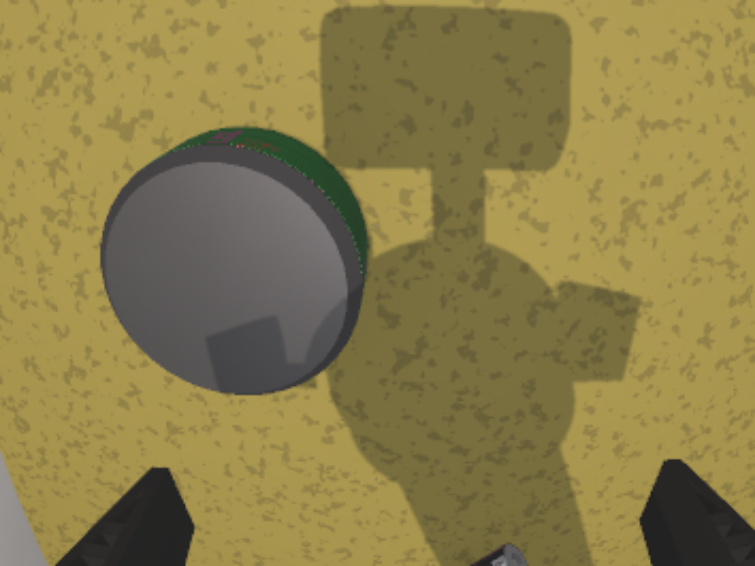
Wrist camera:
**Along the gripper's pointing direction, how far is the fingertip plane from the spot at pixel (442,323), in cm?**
11.3cm

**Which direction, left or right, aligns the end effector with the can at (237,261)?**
Left

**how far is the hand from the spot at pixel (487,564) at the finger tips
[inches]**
8.0in

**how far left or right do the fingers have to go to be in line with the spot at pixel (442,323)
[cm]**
1.1cm to the right

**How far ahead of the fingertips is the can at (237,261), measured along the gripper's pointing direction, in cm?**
7.8cm

